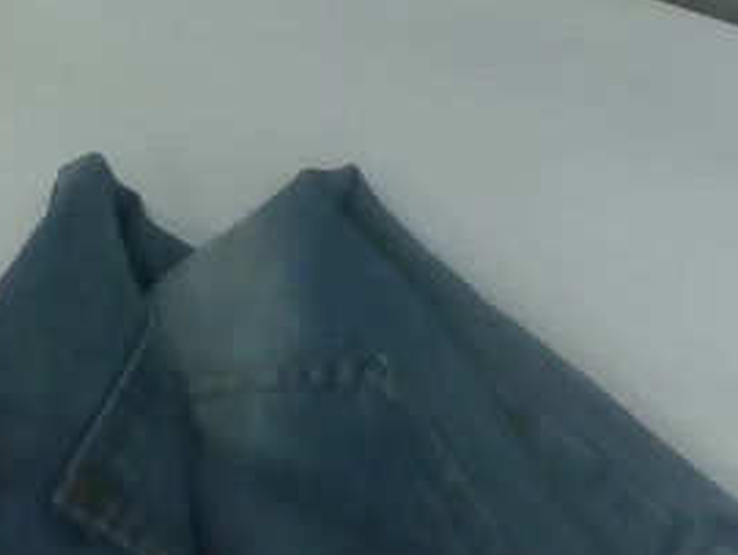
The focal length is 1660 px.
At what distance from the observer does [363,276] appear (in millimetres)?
521

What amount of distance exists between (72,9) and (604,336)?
232 mm

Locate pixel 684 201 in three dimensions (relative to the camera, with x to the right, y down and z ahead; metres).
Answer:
(0.101, -0.024, 0.535)

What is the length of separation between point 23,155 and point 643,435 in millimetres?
236

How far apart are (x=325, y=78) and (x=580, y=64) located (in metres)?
0.088

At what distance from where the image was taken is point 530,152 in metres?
0.551

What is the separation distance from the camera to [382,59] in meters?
0.577

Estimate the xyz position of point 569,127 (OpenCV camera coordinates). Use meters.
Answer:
(0.066, -0.050, 0.554)

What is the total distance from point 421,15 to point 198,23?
80 mm

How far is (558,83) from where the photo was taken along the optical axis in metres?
0.562

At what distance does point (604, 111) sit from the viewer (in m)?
0.554

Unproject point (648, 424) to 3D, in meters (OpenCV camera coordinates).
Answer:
(0.084, 0.044, 0.504)

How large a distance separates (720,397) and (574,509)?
60 millimetres

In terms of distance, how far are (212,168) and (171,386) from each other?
0.089m

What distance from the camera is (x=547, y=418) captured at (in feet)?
1.620

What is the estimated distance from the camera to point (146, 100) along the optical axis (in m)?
0.583

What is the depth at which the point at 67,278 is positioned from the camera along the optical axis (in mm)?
536

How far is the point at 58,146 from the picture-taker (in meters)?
0.580
